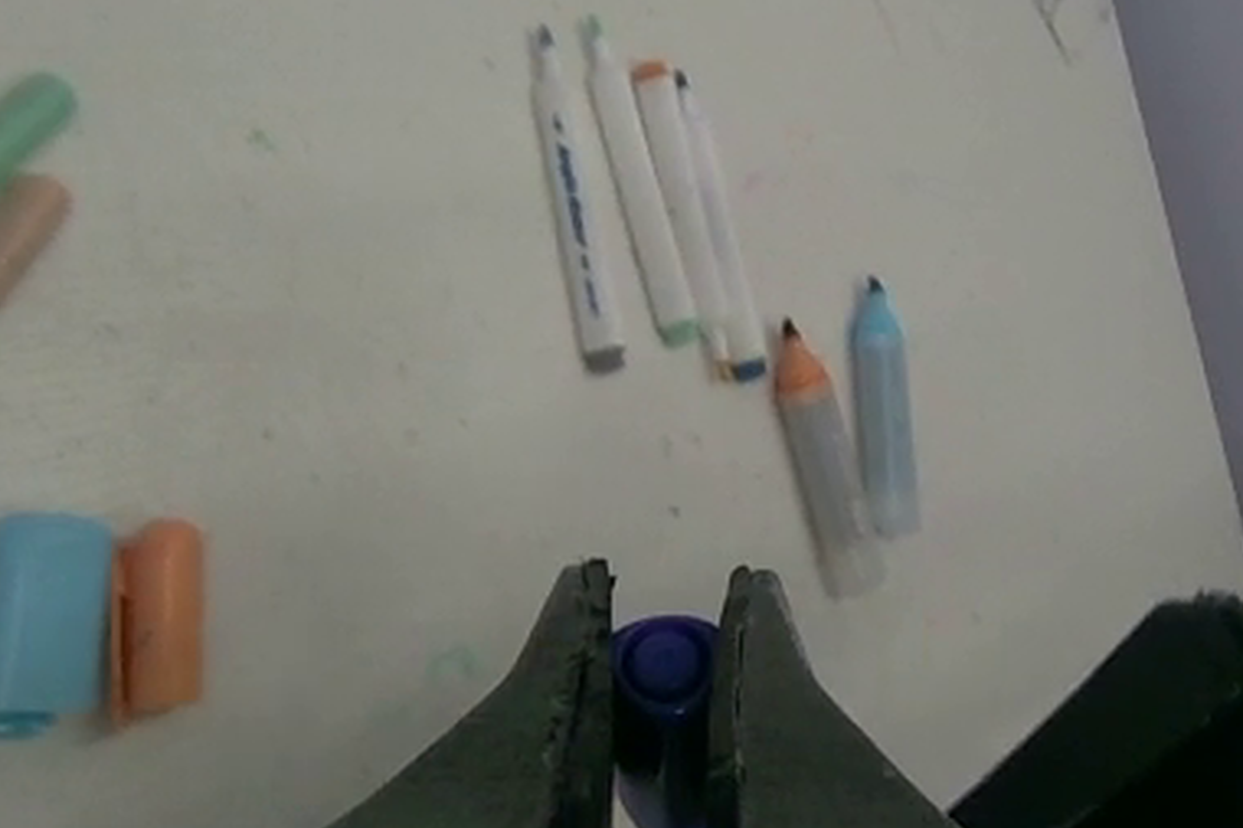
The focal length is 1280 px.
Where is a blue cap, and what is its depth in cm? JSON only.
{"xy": [37, 669], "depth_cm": 25.2}
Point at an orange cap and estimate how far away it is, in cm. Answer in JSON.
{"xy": [155, 639], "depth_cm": 26.8}
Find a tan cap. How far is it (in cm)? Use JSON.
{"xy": [31, 211], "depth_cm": 27.4}
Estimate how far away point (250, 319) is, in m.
0.319
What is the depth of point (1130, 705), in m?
0.206
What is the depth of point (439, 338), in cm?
36.0
